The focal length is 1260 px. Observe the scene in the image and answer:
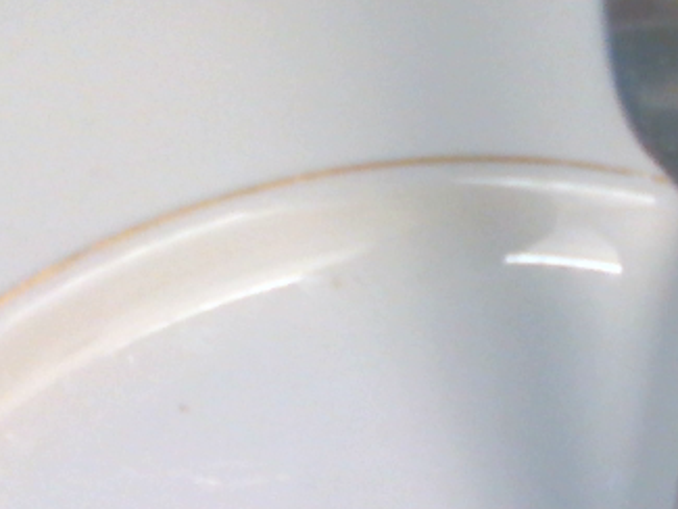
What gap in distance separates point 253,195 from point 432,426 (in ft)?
0.102

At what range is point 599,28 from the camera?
4.77 inches

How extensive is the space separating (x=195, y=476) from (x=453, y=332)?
0.031m

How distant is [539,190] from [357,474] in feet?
0.116

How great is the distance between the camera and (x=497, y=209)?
12.9 cm

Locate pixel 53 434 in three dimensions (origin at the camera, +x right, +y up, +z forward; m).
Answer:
(-0.029, -0.018, 0.131)

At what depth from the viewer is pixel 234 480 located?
0.436ft

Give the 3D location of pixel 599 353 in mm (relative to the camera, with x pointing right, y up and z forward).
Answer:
(27, -10, 132)

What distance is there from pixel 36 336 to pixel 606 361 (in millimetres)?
59

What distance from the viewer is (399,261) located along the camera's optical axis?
0.129 m

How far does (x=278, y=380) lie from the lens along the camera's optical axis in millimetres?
131

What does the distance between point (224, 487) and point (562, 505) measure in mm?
36

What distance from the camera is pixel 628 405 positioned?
0.134m

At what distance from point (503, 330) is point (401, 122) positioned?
0.025 m

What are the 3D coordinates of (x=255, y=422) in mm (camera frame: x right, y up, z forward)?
(-9, -17, 132)

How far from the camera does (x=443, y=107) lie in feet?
0.410

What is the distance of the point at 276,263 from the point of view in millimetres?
129

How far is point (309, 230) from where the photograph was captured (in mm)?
128
